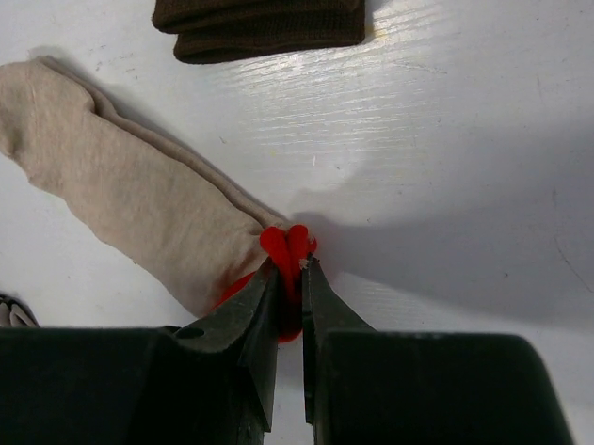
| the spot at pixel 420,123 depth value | 11.5 cm |
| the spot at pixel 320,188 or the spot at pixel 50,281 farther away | the spot at pixel 50,281 |
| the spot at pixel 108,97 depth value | 17.4 cm |
